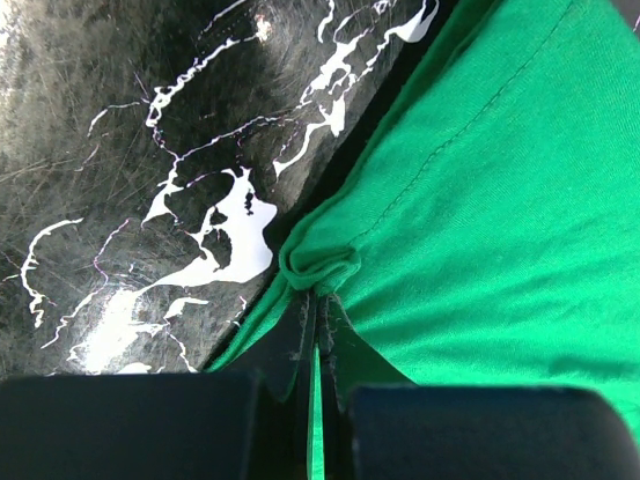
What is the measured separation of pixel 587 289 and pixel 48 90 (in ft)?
0.673

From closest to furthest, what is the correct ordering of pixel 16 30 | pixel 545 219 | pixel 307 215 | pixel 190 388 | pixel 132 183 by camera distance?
1. pixel 190 388
2. pixel 16 30
3. pixel 132 183
4. pixel 307 215
5. pixel 545 219

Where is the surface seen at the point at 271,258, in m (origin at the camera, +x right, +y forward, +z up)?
(-0.015, 0.138, -0.006)

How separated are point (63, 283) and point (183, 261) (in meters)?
0.032

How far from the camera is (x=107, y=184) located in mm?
108

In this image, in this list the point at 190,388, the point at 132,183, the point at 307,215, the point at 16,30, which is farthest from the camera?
the point at 307,215

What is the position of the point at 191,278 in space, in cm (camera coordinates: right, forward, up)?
(-3.8, 13.3, -1.1)

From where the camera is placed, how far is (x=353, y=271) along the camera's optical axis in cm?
14.4

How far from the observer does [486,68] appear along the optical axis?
11.5 centimetres

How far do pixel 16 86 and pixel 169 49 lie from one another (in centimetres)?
3.1

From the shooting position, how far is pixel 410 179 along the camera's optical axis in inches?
5.21

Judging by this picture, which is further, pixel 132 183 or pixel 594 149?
pixel 594 149

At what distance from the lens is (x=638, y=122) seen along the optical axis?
141 millimetres

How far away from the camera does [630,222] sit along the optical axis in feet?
0.566

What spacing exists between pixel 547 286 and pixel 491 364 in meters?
0.049

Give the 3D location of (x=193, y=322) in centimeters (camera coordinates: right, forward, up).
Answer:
(-4.0, 14.5, -2.6)

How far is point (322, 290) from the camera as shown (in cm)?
14.4

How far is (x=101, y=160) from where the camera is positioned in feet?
0.342

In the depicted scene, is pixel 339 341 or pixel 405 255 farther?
pixel 405 255

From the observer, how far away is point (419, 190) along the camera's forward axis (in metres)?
0.135

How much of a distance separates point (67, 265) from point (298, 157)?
0.067 m

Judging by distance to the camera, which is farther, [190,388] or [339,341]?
[339,341]
